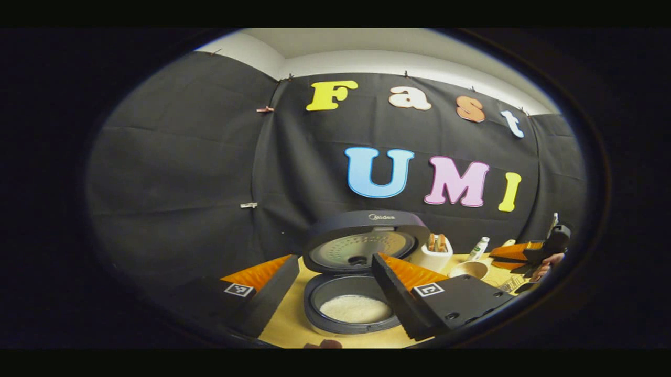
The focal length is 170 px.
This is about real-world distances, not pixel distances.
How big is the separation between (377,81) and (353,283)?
3.404ft

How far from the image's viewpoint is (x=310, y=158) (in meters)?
0.859

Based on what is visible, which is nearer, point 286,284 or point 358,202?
point 286,284

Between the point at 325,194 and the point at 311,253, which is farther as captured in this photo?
the point at 325,194

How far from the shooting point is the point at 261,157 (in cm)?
89.3

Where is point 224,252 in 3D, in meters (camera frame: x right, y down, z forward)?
(-0.650, 0.409, 0.746)

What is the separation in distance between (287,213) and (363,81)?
96.6 cm

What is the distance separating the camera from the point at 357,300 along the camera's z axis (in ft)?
1.199

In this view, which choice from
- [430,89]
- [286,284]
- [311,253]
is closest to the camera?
[286,284]

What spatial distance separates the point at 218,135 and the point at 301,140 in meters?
0.451

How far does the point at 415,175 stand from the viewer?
74.2cm

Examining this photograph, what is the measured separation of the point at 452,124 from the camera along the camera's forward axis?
0.651 meters

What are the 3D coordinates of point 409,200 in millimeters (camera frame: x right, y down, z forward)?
(357, 57, 762)

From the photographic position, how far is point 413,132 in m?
0.717

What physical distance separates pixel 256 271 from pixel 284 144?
2.905 ft

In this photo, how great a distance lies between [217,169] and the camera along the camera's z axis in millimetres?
680

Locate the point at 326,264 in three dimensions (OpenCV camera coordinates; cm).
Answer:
(-2.3, 19.6, 35.3)

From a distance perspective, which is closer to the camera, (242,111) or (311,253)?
(311,253)

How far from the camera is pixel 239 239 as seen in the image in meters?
0.858

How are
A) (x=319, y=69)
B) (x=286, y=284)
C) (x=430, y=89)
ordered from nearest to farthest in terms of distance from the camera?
(x=286, y=284) → (x=430, y=89) → (x=319, y=69)

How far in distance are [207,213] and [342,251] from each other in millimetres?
738

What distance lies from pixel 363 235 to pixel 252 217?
87.3 cm

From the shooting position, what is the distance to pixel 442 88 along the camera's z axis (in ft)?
2.051
